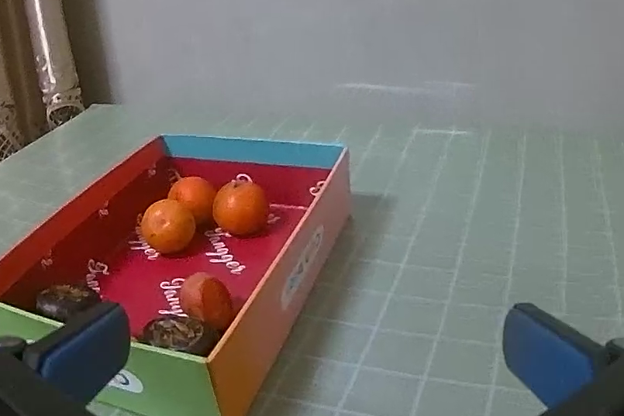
**If the shallow colourful cardboard box at (89, 242) were pushed directly toward the centre of the photo, which way would it move in the image, left or right?**
right

**Would the horizontal pixel coordinate of the centre be larger than that of the shallow colourful cardboard box at (89, 242)?**
yes

